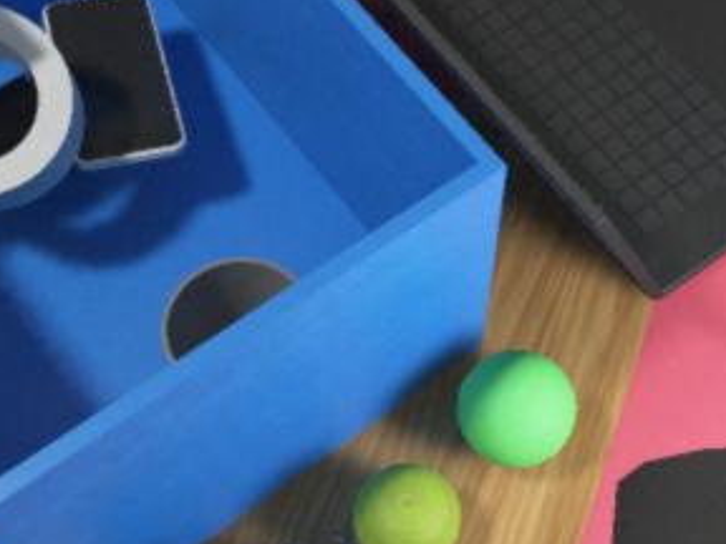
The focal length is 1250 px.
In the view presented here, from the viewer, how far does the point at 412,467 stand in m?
0.72

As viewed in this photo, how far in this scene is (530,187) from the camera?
0.86 m

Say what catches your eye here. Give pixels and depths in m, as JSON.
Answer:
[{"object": "laptop", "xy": [618, 56], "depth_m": 0.893}]

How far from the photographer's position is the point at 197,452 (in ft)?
2.10

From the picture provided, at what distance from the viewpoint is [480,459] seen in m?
0.77

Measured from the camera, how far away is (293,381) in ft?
2.13

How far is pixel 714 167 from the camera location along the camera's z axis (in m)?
0.85

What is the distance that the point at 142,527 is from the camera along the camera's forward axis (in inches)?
26.44
